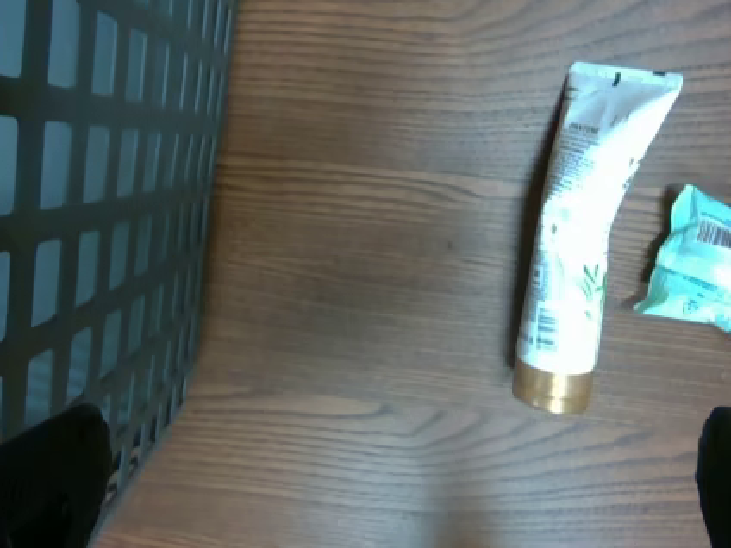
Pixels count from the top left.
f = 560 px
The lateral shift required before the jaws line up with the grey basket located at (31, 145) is 10 cm left.
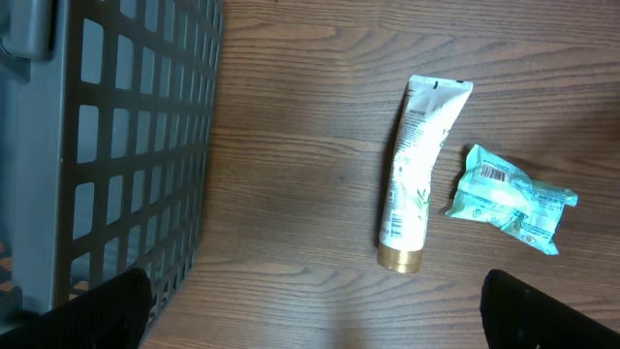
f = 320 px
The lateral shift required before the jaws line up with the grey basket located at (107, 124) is 10 cm left.
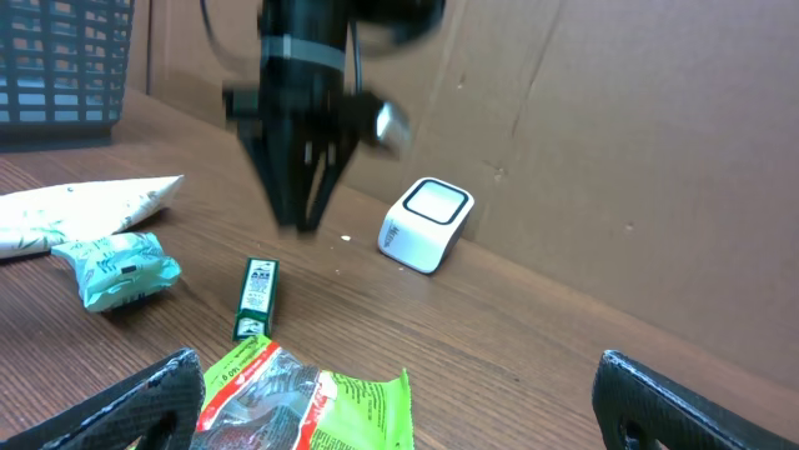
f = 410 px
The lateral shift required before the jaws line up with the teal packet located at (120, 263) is 22 cm left.
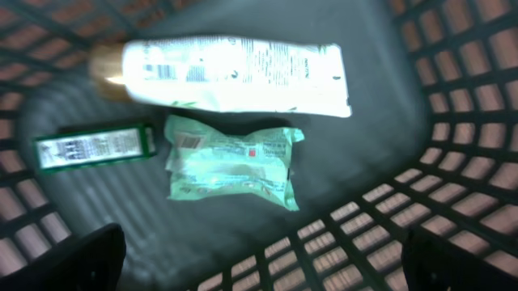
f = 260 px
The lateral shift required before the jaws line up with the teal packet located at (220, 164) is 3 cm left.
